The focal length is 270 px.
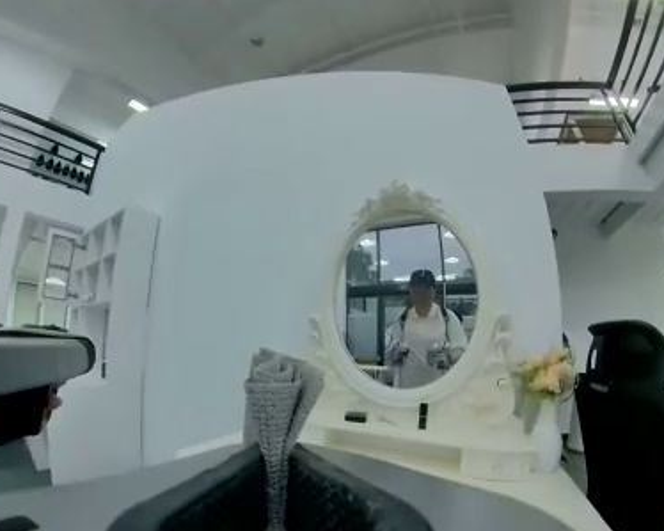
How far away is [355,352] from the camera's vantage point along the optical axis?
0.865 meters

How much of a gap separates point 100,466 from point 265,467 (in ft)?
6.124

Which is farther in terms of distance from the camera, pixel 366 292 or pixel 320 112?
pixel 320 112

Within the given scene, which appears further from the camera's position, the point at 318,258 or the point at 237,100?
the point at 237,100

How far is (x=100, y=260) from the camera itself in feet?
4.622

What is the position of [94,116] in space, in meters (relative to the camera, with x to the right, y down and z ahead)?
(-3.618, -2.614, 3.124)

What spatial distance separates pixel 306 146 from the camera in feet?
3.951

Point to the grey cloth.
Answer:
(277, 386)

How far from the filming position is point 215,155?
149.9cm

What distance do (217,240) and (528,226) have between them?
1.285m

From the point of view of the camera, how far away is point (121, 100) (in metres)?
3.508

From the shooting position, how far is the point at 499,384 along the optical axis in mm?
659

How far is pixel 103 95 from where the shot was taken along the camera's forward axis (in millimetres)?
3210

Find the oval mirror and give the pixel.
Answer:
(411,290)

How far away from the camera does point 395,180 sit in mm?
943

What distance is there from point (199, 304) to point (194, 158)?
3.325 ft

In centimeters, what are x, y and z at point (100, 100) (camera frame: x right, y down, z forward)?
(-359.5, -293.8, 317.4)

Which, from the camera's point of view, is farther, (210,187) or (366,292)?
(210,187)

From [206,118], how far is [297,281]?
4.929ft
